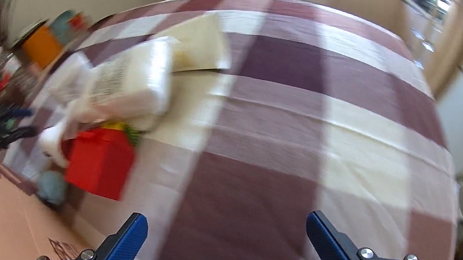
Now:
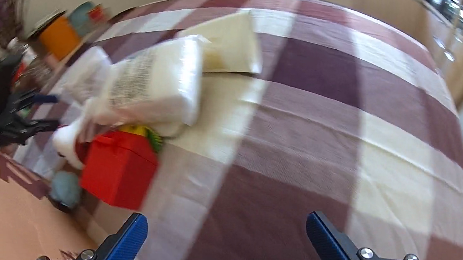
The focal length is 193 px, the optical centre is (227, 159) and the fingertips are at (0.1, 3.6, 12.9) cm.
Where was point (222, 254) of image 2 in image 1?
[197, 236]
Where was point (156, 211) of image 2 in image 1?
[134, 199]
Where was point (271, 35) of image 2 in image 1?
[240, 34]
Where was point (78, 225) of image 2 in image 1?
[65, 221]
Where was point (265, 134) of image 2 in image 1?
[232, 123]
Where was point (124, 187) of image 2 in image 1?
[105, 177]
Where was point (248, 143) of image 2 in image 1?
[217, 131]
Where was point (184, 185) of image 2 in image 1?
[159, 173]
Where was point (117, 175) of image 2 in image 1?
[97, 164]
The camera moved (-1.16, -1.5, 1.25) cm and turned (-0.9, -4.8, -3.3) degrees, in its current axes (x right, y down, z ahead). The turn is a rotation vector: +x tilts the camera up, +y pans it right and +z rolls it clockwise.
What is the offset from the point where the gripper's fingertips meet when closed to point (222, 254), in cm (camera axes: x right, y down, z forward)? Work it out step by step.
Match in image 1: (197, 236)
Lens distortion: too large to triangulate
Depth by eye ≈ 13.3 cm
Right of the camera ≈ -0.4 cm
Down from the camera ≈ 7.2 cm
From the fingertips = (right, down, depth) - fingertips = (-0.4, 7.2, 13.3) - (0.1, 3.6, 12.9) = (-0.5, 3.6, 0.4) cm
Is that point where the fingertips would close? no
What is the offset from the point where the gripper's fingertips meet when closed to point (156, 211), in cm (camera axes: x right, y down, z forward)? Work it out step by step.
Match in image 1: (134, 199)
Lens distortion: noticeable, but triangulation still works here
Without the rotation = (134, 199) rotated by (0.9, 4.8, 3.3) degrees = (151, 190)
Parallax in y = 190 - 211 = -21 px
Pixels from centre = 190 - 159 = 31 px
Depth = (focal length · move down - pixels from centre · move ahead) / parallax = (193 · (-1.5) - 31 · 1.25) / (-21) = (-289.5 - 38.75) / (-21) = -328.25 / (-21) = 15.6 cm
Right of the camera ≈ -6.2 cm
Down from the camera ≈ 4.6 cm
From the fingertips = (right, down, depth) - fingertips = (-6.2, 4.6, 15.6) - (0.1, 3.6, 12.9) = (-6.3, 1.0, 2.7) cm
Is that point where the fingertips would close? no
